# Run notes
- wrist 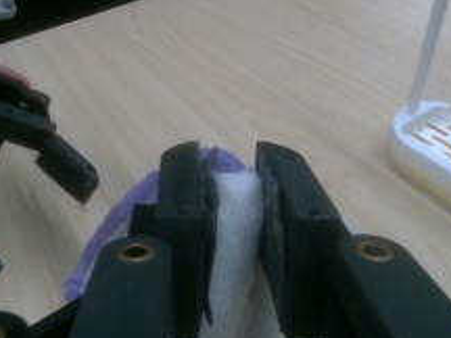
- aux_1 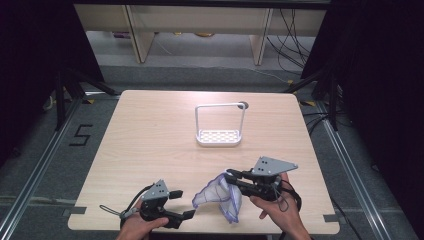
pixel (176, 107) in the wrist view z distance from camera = 15.3 inches
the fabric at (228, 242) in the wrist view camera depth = 3.5 inches
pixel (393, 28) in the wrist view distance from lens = 19.0 inches
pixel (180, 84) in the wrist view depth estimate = 16.2 inches
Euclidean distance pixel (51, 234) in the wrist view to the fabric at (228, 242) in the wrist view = 9.3 inches
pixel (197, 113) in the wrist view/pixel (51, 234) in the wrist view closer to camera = pixel (51, 234) in the wrist view
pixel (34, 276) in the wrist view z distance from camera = 10.6 inches
